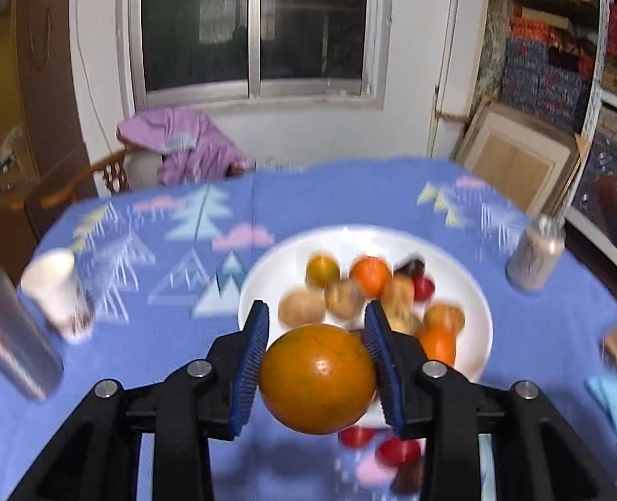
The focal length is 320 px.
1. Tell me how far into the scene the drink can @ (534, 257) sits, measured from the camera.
Around 32.8 centimetres.
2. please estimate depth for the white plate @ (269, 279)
Around 34.4 centimetres.
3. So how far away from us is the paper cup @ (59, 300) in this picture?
Around 24.5 centimetres.
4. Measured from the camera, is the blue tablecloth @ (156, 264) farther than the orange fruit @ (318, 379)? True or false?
True.
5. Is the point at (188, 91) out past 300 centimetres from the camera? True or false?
False.
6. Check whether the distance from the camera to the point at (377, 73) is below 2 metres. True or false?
True.
